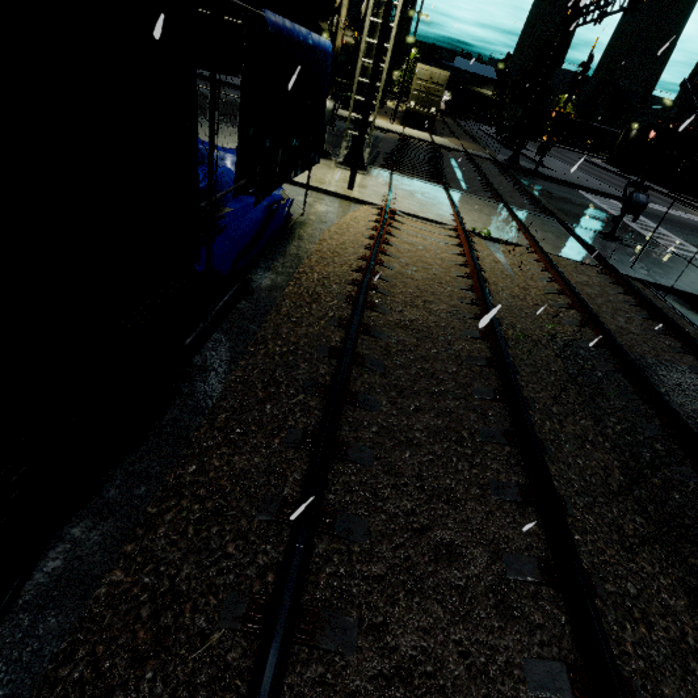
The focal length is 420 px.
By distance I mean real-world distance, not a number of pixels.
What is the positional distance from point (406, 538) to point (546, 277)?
326 inches

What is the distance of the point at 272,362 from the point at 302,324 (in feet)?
3.16

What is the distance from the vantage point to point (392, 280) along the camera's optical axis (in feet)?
24.4

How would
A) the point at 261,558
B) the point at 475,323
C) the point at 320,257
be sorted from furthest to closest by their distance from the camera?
the point at 320,257, the point at 475,323, the point at 261,558

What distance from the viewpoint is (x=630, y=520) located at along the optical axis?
3.97 meters

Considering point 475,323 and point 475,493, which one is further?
point 475,323

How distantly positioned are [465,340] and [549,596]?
12.2 feet

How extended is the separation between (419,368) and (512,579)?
2686mm

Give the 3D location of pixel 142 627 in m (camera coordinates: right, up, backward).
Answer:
(-1.20, -1.62, -2.39)

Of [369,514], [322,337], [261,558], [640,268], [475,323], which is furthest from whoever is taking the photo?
[640,268]

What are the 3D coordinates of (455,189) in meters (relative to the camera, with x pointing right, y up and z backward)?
(4.39, 6.52, -17.51)

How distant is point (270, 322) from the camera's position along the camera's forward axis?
5.58 m

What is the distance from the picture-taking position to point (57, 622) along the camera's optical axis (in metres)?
2.42

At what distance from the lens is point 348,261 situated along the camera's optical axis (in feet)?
25.2

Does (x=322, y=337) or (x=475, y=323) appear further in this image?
(x=475, y=323)

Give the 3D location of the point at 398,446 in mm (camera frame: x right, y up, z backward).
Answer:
(476, -949, -4010)

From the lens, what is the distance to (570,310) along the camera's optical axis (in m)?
8.24

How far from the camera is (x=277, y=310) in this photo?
5878 millimetres

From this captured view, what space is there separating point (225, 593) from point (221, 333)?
3.24 m

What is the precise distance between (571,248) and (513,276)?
14.6 ft

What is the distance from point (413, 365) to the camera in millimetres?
5286

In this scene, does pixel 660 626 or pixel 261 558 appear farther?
pixel 660 626

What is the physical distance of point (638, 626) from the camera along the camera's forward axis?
2971mm
